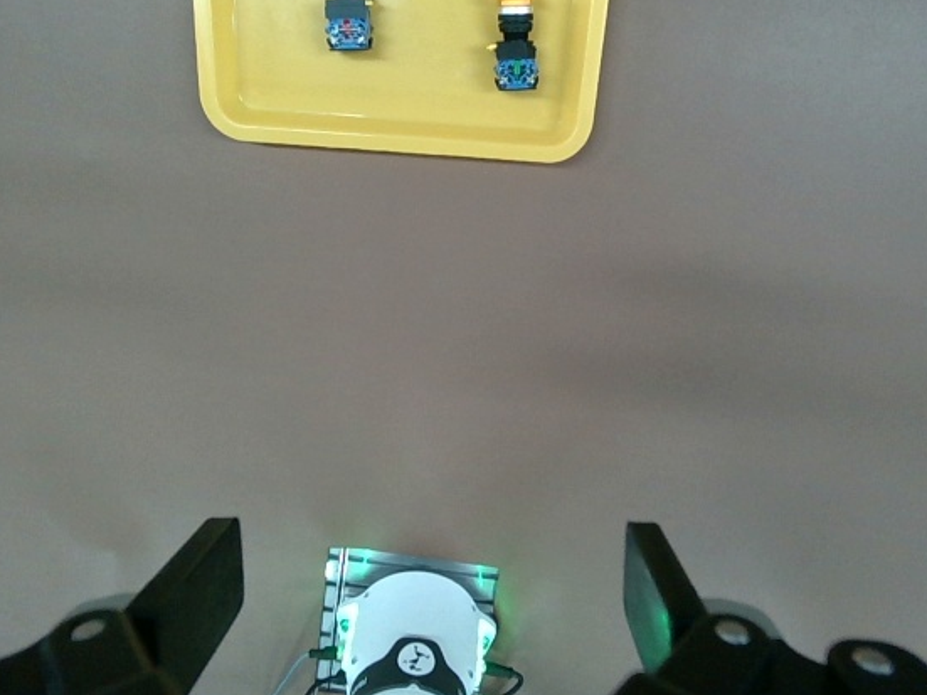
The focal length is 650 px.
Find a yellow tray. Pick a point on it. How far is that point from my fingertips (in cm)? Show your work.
Where the fingertips would meet: at (440, 535), depth: about 16.4 cm
Yellow tray: at (414, 95), depth: about 57.3 cm
Ahead = object depth - fingertip depth = 57.3 - 16.4 = 40.9 cm
Right of the fingertips: about -5.0 cm
Down from the fingertips: about -23.9 cm
Distance = sqrt(ahead^2 + right^2 + down^2) = sqrt(40.9^2 + (-5.0)^2 + (-23.9)^2) = 47.6 cm
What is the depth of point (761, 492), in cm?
71.6
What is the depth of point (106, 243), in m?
0.616
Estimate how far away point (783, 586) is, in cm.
76.1
